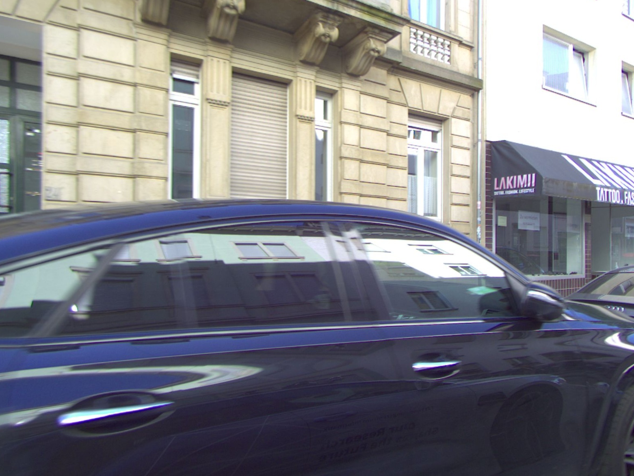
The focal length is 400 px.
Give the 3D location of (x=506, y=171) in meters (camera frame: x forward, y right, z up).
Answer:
(8.35, 3.98, 1.34)

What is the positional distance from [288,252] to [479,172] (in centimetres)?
817

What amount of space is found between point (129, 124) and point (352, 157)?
3418 millimetres

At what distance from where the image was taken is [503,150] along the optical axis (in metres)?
8.32

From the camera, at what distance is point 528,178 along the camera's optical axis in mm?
7933

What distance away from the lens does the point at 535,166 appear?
794cm

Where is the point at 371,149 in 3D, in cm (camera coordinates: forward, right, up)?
(700, 94, 148)

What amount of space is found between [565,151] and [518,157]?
2418mm

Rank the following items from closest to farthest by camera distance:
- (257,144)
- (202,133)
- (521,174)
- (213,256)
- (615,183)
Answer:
(213,256)
(202,133)
(257,144)
(521,174)
(615,183)

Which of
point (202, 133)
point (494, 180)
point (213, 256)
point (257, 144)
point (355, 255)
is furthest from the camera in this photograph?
point (494, 180)

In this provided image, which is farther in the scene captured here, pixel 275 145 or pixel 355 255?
pixel 275 145

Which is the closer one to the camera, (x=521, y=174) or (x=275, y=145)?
(x=275, y=145)

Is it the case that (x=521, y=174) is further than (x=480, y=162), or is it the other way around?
(x=480, y=162)

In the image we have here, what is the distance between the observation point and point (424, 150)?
882 cm

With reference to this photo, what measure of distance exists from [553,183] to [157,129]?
24.0ft

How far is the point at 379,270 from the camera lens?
63.1 inches

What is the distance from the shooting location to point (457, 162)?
27.3 ft

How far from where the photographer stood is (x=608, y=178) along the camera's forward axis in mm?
9297

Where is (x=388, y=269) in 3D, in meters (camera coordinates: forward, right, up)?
(1.56, 0.28, -0.12)

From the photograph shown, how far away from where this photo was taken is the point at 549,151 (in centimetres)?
899

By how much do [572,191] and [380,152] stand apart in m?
4.33

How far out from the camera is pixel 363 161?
699 centimetres

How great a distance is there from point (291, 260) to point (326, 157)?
18.7ft
